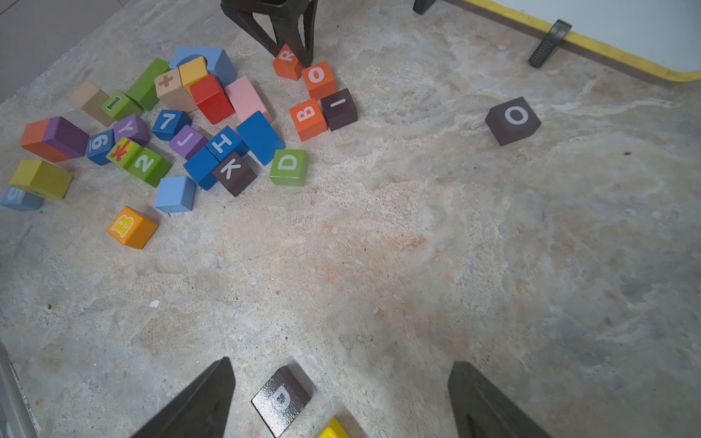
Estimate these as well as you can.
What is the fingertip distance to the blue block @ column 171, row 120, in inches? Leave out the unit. 12.3
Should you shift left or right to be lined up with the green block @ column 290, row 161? left
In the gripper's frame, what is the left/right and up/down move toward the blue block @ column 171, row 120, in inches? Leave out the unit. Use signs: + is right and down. [-7.6, -2.7]
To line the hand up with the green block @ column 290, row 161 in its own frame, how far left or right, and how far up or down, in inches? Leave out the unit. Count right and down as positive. [-2.0, -1.5]
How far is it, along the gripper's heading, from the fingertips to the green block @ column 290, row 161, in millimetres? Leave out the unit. 178
